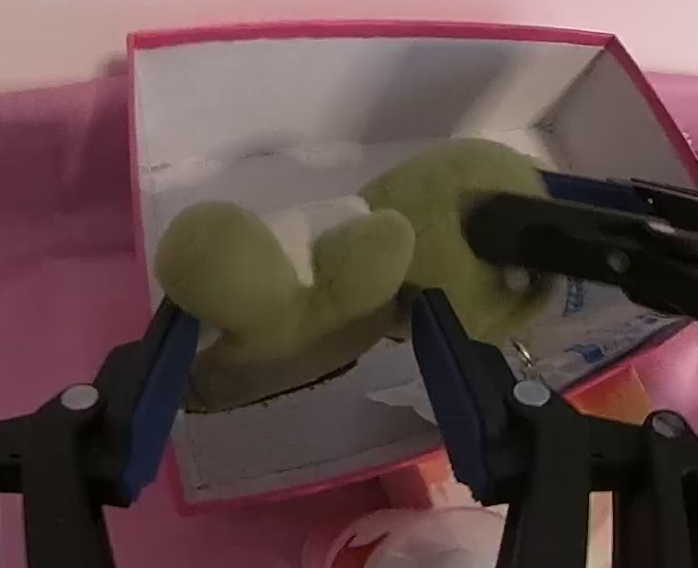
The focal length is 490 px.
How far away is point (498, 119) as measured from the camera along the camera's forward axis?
294 mm

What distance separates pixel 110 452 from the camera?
0.071 m

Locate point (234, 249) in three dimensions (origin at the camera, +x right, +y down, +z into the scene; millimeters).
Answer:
(-22, -7, 94)

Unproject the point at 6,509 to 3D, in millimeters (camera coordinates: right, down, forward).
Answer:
(-144, 111, 165)

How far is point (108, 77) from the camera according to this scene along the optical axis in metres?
0.211

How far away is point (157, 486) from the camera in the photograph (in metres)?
0.191

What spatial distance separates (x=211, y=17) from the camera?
210 mm

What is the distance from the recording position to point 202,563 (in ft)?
0.591

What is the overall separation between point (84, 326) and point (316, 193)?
5.45 inches

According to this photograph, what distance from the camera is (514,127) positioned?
31.0 centimetres

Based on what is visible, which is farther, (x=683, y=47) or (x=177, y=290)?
(x=683, y=47)

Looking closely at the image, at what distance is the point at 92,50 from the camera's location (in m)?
0.202

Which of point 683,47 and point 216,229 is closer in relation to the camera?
point 216,229

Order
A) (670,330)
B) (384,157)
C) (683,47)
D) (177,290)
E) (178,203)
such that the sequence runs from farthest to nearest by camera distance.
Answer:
(683,47) > (384,157) > (178,203) > (670,330) > (177,290)

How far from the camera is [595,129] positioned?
28.3cm

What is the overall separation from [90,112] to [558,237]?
215mm

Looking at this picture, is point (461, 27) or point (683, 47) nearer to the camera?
point (461, 27)

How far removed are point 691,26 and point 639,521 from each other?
0.432m

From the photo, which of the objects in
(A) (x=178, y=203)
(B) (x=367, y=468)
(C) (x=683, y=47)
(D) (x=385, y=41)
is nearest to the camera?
(B) (x=367, y=468)

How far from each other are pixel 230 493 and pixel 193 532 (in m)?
0.091

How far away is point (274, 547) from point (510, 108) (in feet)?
0.902

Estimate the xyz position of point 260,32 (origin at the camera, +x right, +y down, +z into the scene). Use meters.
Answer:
(-0.036, -0.101, 0.179)
